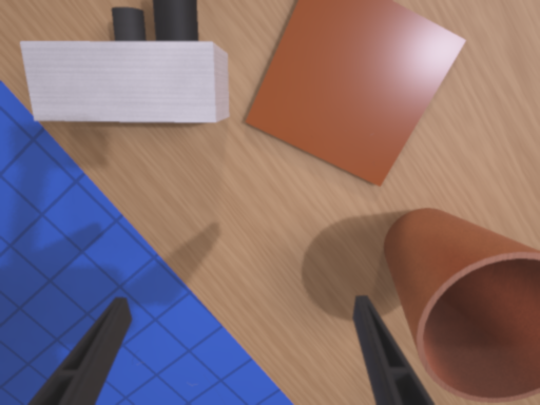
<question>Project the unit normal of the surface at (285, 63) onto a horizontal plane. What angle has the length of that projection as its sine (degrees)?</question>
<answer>0°.</answer>
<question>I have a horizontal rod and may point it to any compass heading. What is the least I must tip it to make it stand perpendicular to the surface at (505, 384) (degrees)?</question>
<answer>7°.</answer>
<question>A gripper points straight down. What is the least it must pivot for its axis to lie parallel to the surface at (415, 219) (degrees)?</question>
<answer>7°.</answer>
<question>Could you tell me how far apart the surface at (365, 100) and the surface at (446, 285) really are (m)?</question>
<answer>0.125 metres.</answer>
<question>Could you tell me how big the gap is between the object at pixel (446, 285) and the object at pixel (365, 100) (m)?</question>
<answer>0.030 metres.</answer>
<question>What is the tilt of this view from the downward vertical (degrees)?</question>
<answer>17°.</answer>
